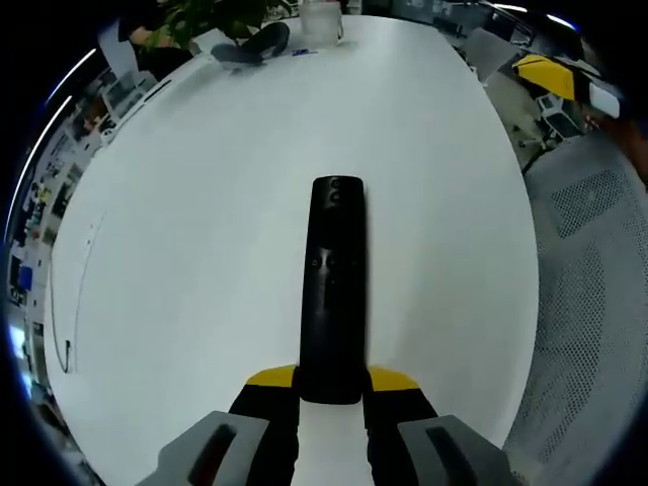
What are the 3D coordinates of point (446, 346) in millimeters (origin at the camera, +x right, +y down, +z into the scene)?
(76, 60, 126)

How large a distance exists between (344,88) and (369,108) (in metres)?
0.063

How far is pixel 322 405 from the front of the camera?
0.387 ft

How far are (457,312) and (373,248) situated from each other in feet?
0.253

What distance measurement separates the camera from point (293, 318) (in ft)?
0.448

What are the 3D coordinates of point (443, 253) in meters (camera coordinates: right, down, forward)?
(0.081, -0.005, 0.145)

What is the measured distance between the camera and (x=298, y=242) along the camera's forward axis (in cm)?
15.2

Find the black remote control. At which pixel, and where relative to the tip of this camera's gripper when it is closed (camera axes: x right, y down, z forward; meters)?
[335,282], offset (0.003, -0.038, -0.006)

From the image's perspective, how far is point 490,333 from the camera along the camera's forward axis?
4.91 inches

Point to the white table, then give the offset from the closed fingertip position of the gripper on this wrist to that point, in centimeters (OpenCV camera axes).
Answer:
[203, 223], offset (-11.5, -8.3, 3.8)

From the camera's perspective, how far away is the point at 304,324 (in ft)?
0.379

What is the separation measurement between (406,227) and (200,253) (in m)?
0.166

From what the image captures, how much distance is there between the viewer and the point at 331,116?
195 mm

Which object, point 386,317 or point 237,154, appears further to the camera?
point 237,154

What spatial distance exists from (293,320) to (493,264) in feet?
0.527

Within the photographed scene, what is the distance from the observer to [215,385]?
122mm

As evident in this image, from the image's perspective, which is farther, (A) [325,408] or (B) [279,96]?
(B) [279,96]

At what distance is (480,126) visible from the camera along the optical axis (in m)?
0.193

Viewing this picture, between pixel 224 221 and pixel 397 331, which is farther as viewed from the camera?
pixel 224 221
